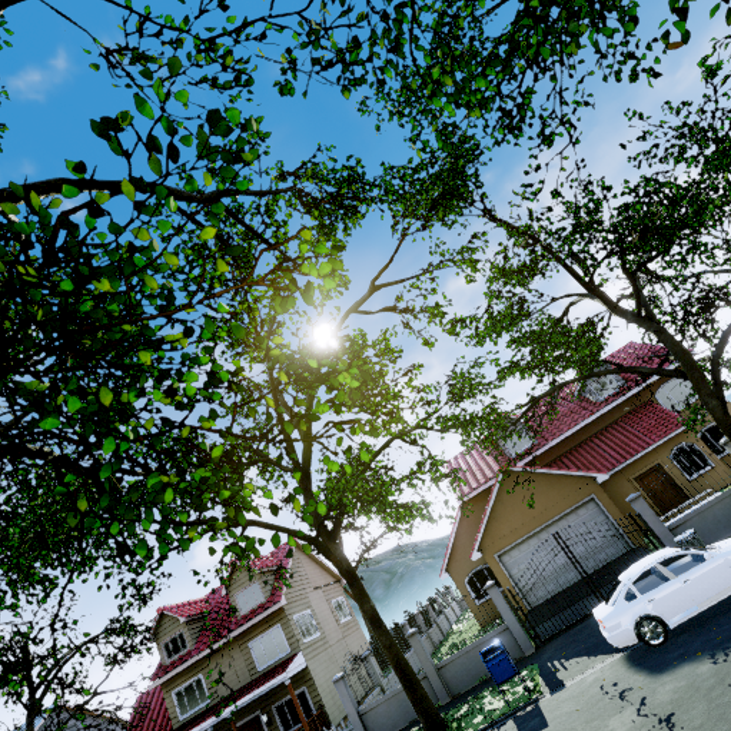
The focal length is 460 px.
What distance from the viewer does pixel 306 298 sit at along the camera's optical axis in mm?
3336

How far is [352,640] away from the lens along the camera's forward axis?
1050 inches

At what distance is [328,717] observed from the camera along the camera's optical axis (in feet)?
66.9

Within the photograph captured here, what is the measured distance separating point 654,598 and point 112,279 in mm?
12609

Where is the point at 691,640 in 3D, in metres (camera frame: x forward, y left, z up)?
(9.41, -6.95, -5.87)

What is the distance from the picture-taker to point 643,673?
9276 millimetres

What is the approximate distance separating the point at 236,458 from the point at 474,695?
1137 centimetres

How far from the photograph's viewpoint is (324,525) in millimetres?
15548

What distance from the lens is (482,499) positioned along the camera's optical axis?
2671cm

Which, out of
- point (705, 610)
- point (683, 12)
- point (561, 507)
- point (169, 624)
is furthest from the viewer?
point (169, 624)

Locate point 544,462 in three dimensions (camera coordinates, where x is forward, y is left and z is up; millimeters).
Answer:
(26279, -10421, -5723)

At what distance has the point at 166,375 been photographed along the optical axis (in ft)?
11.9

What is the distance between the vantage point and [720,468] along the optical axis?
21.8m

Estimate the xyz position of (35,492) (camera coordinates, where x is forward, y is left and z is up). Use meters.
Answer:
(10.11, 7.30, -2.84)

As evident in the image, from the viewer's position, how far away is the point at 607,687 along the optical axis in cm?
961

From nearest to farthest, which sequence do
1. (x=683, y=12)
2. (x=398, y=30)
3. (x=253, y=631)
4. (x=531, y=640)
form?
1. (x=683, y=12)
2. (x=398, y=30)
3. (x=531, y=640)
4. (x=253, y=631)

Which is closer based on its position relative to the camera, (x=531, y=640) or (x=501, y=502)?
(x=531, y=640)

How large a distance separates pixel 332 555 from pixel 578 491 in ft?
38.6

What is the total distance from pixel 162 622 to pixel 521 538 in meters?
19.6

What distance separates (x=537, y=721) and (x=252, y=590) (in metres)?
17.0

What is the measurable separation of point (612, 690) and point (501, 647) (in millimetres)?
3271

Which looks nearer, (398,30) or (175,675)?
(398,30)

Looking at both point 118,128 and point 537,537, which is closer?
point 118,128
